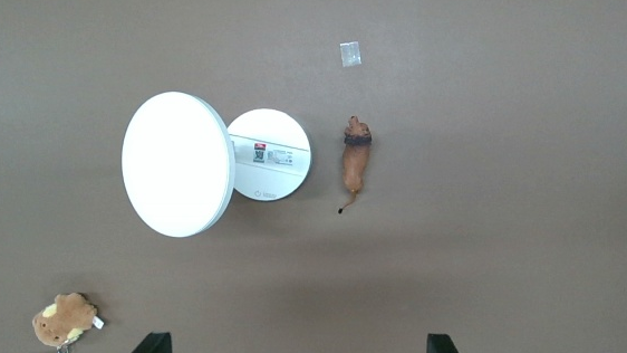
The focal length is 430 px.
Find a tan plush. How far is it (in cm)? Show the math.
Pixel: (60, 323)
Edge pixels: (50, 304), (79, 335)
Span in the image = sqrt((79 - 50)**2 + (335 - 304)**2) = 42 px
Physical span ~ 5.7 cm
Depth = focal length * physical span / span in the image = 430 * 5.7 / 42 = 58.4 cm
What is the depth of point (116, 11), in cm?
57.1
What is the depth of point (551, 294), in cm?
58.2
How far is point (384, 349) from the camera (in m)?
0.60
